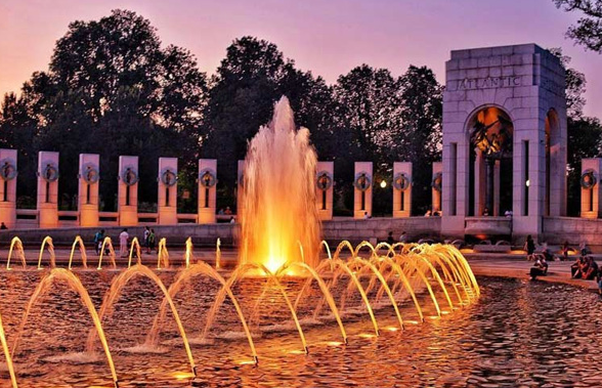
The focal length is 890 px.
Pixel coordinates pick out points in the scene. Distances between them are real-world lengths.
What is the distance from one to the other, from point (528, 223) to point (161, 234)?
17649 millimetres

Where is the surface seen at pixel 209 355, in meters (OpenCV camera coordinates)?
(-1.28, 2.27, 12.43)

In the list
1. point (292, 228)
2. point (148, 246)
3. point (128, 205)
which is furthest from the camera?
point (128, 205)

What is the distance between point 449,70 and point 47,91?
42956 mm

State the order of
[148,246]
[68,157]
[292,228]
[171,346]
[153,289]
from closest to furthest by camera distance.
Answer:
[171,346]
[153,289]
[292,228]
[148,246]
[68,157]

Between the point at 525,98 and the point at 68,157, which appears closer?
the point at 525,98

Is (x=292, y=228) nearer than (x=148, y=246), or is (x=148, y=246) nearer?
(x=292, y=228)

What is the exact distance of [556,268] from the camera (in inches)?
1189

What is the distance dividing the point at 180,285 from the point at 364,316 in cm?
700

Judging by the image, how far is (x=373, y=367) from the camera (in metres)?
11.6

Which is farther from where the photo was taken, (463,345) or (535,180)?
(535,180)

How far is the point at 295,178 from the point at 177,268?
5.10 m

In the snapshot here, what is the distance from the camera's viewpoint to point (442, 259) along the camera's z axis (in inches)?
1149

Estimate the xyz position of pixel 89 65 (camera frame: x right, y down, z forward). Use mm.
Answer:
(-18211, -11112, 76488)

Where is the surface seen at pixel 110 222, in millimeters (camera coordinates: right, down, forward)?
(-10384, 1559, 48279)

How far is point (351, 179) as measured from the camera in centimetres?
6979

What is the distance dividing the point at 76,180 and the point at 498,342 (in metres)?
54.2

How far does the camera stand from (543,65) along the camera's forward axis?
140ft

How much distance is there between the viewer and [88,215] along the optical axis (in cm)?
4638

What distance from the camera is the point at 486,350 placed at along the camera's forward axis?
1296 cm

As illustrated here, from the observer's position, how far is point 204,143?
7086cm

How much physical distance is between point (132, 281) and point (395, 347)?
12414 millimetres

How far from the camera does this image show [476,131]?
45669 millimetres
